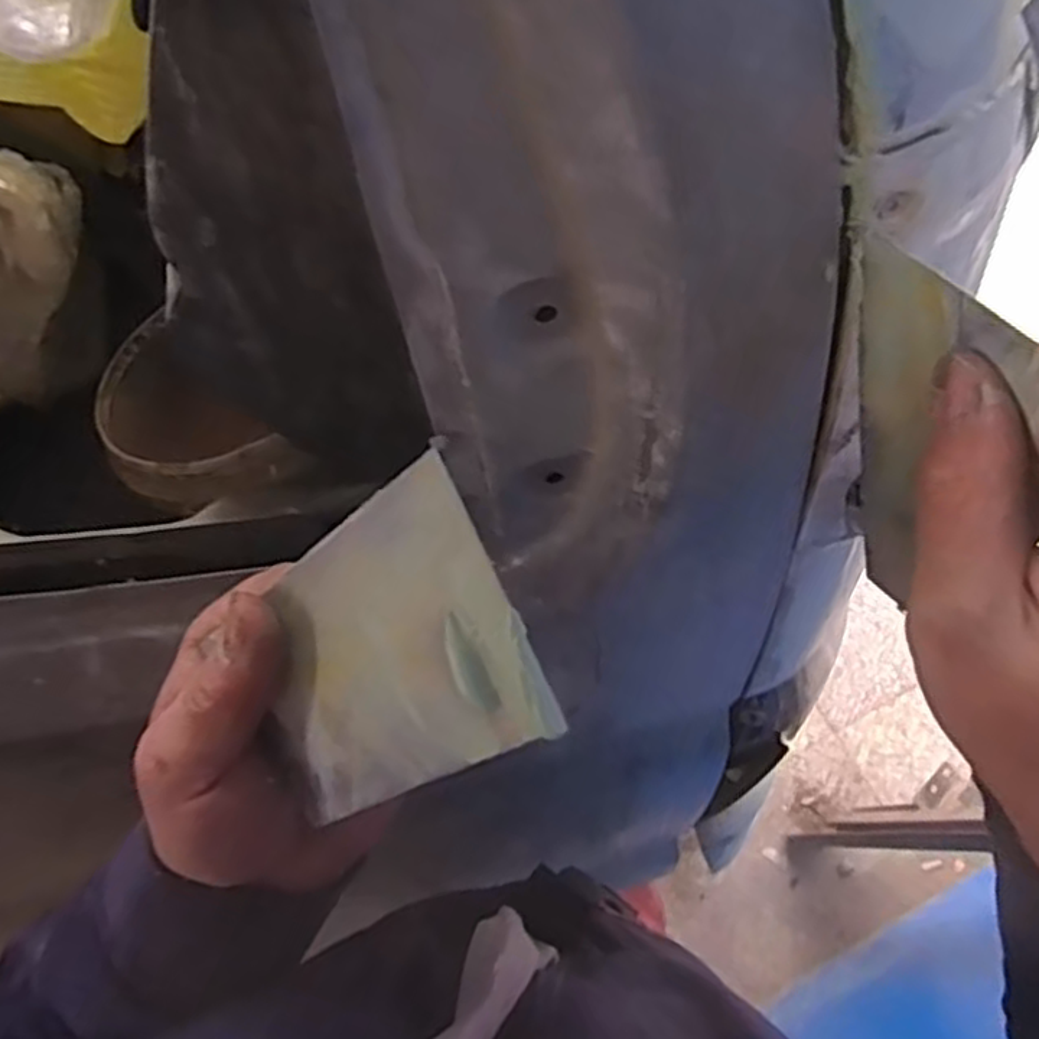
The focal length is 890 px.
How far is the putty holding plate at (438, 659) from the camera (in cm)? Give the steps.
Edges: (430, 449), (556, 738)
Actual size ≈ 9.1 cm
Apparent size = sqrt((556 - 430)^2 + (738 - 449)^2) = 315 px
Distance from the camera = focal length * actual size / apparent size = 890 * 9.1 / 315 = 25.7 cm
